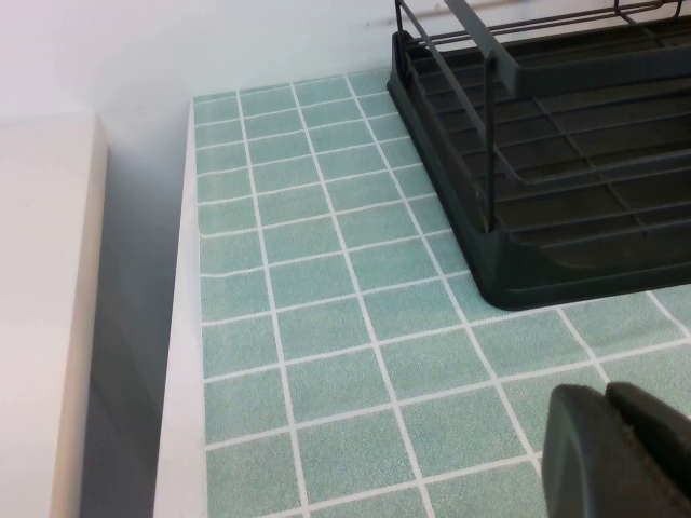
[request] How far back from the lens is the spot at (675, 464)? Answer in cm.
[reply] 8.9
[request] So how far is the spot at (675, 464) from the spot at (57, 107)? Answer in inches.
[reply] 23.7
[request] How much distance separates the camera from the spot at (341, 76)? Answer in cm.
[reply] 59.5
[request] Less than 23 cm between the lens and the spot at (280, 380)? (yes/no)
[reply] No
